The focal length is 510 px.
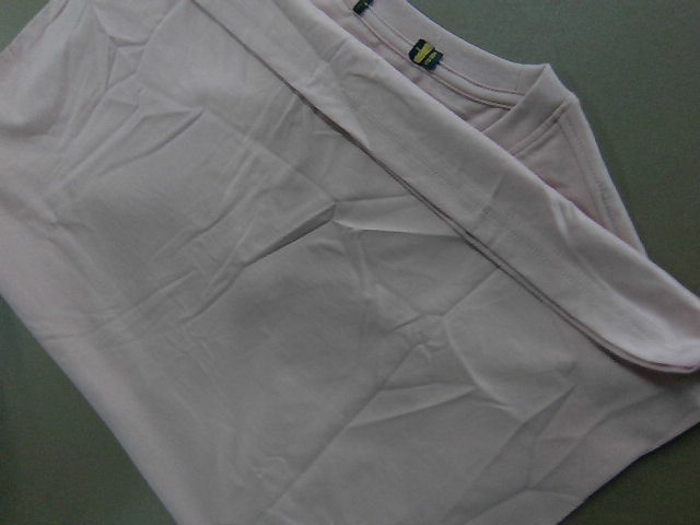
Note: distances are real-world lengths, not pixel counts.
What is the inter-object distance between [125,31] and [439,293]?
0.29 meters

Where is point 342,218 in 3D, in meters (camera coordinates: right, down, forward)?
(-0.005, -0.025, 0.294)

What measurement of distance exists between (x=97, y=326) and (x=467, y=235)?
267 millimetres

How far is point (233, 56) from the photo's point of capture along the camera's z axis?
32.1 centimetres

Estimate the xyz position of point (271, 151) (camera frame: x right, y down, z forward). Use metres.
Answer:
(-0.049, -0.067, 0.311)

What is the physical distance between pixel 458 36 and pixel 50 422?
0.39 meters

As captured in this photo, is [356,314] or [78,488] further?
[78,488]

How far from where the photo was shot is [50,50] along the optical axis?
384mm

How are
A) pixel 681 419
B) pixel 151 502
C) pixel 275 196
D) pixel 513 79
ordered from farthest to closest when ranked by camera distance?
pixel 151 502, pixel 275 196, pixel 513 79, pixel 681 419

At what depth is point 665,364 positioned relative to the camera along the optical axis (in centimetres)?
23.2

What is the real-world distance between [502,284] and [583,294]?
38mm

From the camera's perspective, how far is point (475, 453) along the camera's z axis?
26.5 centimetres

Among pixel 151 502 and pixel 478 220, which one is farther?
pixel 151 502

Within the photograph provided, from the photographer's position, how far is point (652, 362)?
23.4cm

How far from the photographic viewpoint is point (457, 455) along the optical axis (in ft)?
0.88

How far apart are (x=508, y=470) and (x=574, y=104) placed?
0.617 feet

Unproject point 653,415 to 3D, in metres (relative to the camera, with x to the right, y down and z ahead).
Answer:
(0.141, 0.072, 0.236)

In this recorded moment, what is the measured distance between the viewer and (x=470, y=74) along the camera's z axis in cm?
27.0

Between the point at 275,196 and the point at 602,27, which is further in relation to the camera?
the point at 275,196

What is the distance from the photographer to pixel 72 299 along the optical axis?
37.1 centimetres

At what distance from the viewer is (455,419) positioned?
0.27 m

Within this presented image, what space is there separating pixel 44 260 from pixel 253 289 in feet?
0.61

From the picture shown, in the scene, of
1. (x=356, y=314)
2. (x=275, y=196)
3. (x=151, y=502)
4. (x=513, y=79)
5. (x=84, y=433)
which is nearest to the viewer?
(x=513, y=79)
